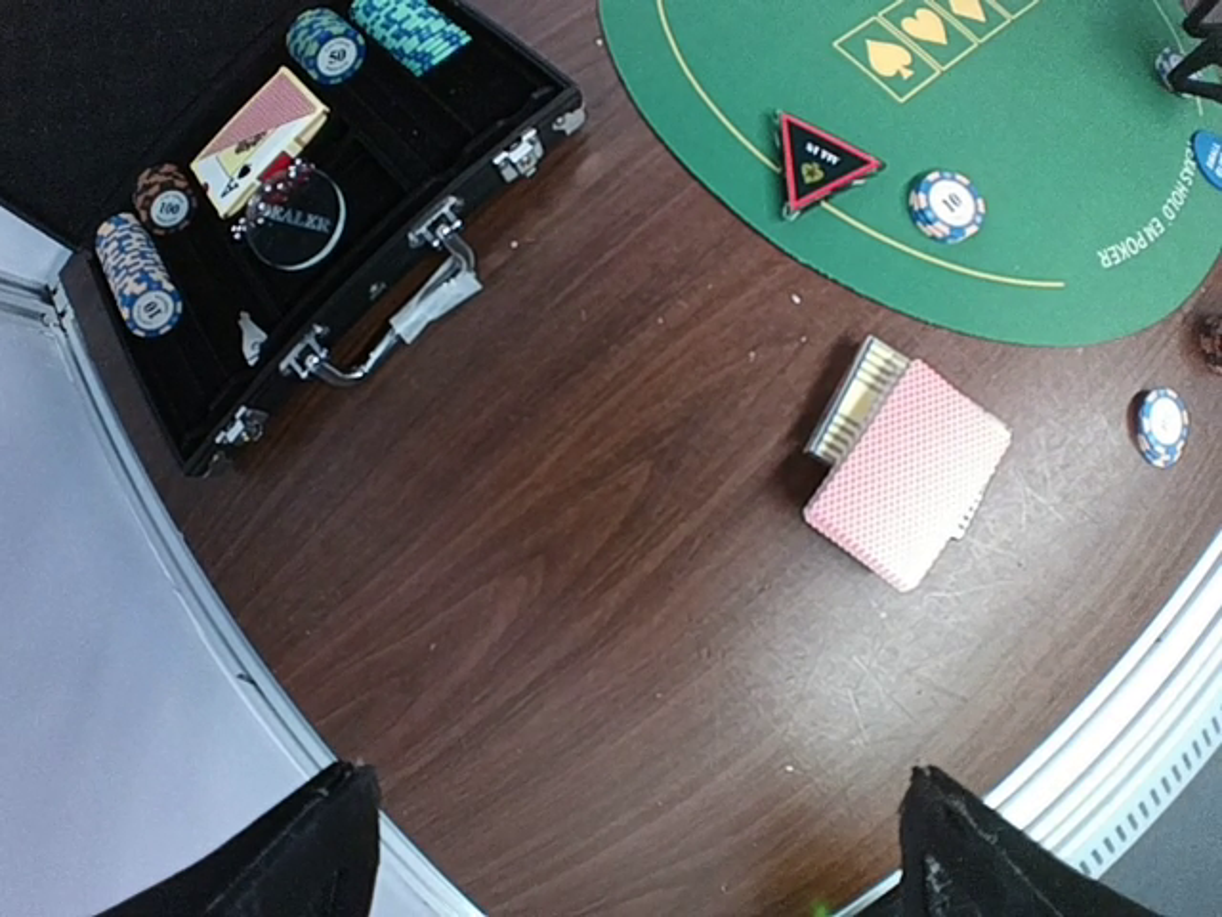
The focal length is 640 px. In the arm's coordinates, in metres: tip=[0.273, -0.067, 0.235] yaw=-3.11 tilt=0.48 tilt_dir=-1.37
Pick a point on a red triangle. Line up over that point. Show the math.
Red triangle: pixel (791, 125)
Spot straight below the gripper: (674, 606)
Gap right in the picture ≈ 0.068 m
Gap up in the picture ≈ 0.255 m
Picture right, in the arm's axes = (cos(yaw), sin(yaw)) = (cos(-3.11), sin(-3.11)) = (-1.000, -0.032)
Picture up, in the arm's axes = (-sin(yaw), cos(yaw)) = (0.032, -1.000)
Move = gap right × picture right + gap up × picture up = 0.068 × (-1.000, -0.032) + 0.255 × (0.032, -1.000) = (-0.060, -0.257) m
New position = tip + move = (0.273, -0.067) + (-0.060, -0.257) = (0.213, -0.324) m
Length of the move = √((-0.060)² + (-0.257)²) = 0.264 m
Lined up before moving (within 0.02 m)? 0.264 ≥ 0.02, so no
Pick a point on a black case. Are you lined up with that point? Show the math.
Black case: pixel (417, 151)
Spot straight below the gripper: (674, 606)
Gap right in the picture ≈ -0.136 m
Gap up in the picture ≈ 0.242 m
Picture right, in the arm's axes = (cos(yaw), sin(yaw)) = (cos(-3.11), sin(-3.11)) = (-1.000, -0.032)
Picture up, in the arm's axes = (-sin(yaw), cos(yaw)) = (0.032, -1.000)
Move = gap right × picture right + gap up × picture up = -0.136 × (-1.000, -0.032) + 0.242 × (0.032, -1.000) = (0.144, -0.238) m
New position = tip + move = (0.273, -0.067) + (0.144, -0.238) = (0.417, -0.305) m
Length of the move = √(0.144² + (-0.238)²) = 0.278 m
Lined up (within 0.02 m)? 0.278 ≥ 0.02, so no
